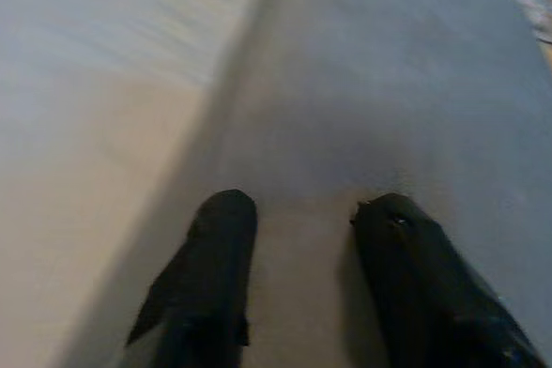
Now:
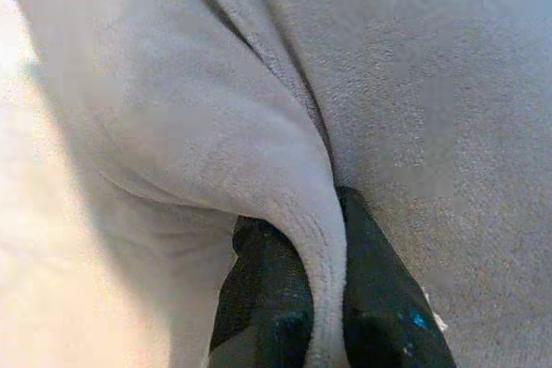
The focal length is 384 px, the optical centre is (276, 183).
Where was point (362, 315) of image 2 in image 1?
on the gripper
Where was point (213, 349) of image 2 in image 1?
on the gripper
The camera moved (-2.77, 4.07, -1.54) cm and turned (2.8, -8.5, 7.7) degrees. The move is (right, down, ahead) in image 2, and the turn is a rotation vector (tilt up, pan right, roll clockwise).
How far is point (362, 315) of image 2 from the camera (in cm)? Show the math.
Match in image 1: it moves with the camera, so can't triangulate
Estimated depth ≈ 5.6 cm
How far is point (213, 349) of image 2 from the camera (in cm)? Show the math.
Match in image 1: it moves with the camera, so can't triangulate
Estimated depth ≈ 5.8 cm
